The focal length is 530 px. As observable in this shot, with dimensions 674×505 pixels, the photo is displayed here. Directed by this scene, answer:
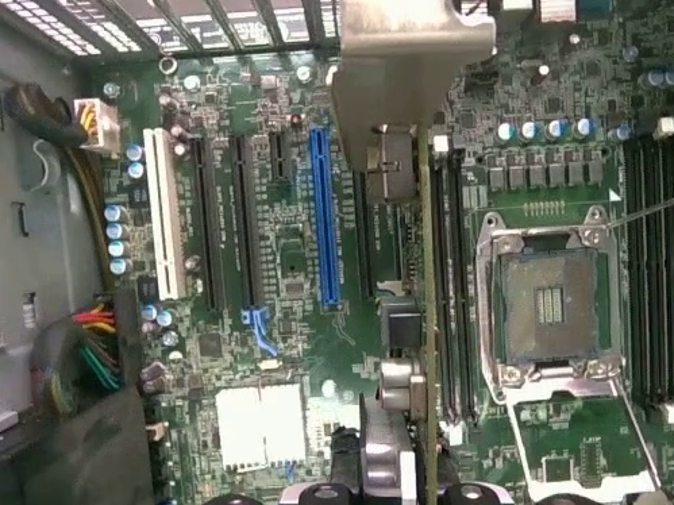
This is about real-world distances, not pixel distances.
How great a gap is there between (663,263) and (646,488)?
0.116 meters

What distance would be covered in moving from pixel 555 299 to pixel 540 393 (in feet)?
0.166

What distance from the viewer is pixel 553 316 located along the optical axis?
0.910 feet

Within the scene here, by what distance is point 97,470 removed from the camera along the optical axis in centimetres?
21.6

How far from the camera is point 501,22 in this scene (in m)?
0.264

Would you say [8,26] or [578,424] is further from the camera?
[578,424]

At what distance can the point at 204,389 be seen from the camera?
0.936 ft

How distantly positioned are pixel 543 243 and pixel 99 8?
0.232 metres

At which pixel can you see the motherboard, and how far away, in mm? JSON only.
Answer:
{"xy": [282, 227], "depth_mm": 283}

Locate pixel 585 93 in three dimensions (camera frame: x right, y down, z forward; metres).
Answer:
(0.130, -0.083, 0.277)

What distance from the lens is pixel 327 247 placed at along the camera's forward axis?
27.5 cm

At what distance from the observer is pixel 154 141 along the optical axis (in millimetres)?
272

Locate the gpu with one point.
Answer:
[427, 295]

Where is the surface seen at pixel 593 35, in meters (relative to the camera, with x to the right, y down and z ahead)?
(0.134, -0.113, 0.277)

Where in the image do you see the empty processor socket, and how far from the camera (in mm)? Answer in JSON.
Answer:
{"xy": [547, 308], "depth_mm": 277}

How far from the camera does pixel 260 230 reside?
284 millimetres

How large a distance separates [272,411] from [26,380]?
0.115 meters

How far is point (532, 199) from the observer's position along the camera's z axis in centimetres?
27.8

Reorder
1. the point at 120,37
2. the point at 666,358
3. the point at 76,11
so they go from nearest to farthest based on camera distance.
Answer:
the point at 76,11 < the point at 120,37 < the point at 666,358
